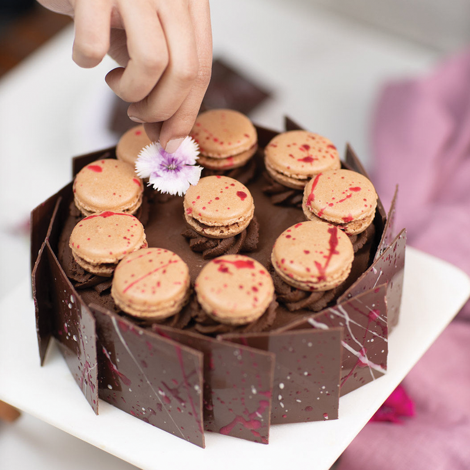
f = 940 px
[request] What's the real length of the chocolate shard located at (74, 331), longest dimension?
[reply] 3.9 in
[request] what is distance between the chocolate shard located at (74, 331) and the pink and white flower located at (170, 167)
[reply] 4.4 in
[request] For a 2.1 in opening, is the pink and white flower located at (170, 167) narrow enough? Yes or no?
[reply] Yes
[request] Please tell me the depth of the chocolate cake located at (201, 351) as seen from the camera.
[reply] 18.9 in
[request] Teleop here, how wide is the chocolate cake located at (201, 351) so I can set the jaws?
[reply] 7.5 in
